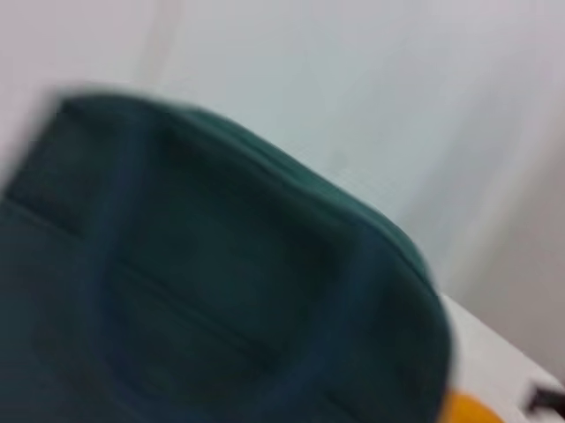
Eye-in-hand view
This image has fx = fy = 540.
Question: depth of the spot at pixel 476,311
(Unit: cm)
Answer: The depth is 162.1 cm.

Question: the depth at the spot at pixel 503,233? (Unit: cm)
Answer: Its depth is about 158.7 cm.

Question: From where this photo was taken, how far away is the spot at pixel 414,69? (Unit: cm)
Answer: Approximately 81.3 cm.

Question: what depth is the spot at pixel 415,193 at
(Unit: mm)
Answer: 1059 mm, roughly.

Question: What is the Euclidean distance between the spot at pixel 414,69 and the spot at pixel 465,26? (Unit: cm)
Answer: Straight line: 11.7 cm.

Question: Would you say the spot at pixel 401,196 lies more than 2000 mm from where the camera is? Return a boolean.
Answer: False

